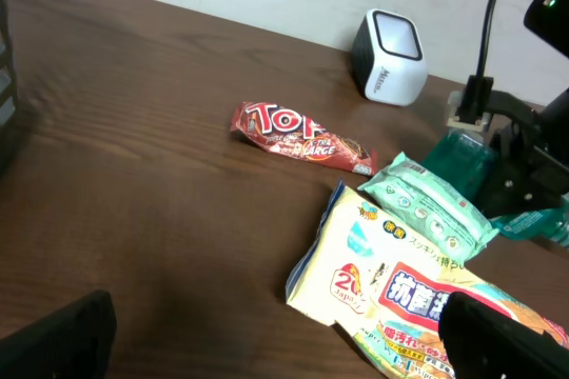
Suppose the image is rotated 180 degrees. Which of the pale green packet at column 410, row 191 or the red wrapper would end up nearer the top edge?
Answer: the pale green packet
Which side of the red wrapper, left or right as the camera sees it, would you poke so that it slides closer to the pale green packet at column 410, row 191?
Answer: left
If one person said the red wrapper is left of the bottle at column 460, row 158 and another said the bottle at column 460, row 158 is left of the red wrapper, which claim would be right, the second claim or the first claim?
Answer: the first claim
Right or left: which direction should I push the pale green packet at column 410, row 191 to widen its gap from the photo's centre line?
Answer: right
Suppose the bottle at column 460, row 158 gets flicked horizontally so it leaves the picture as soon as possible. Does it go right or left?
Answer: right
